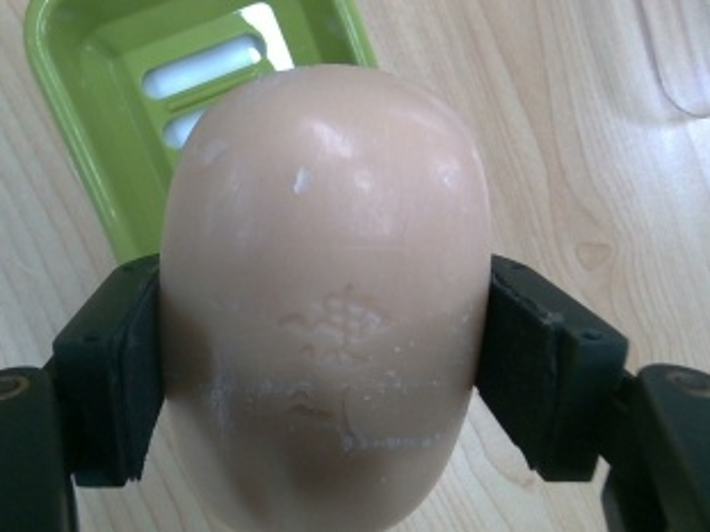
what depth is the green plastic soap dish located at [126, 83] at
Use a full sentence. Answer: Judging by eye, the green plastic soap dish located at [126, 83] is 6.6 inches from the camera.
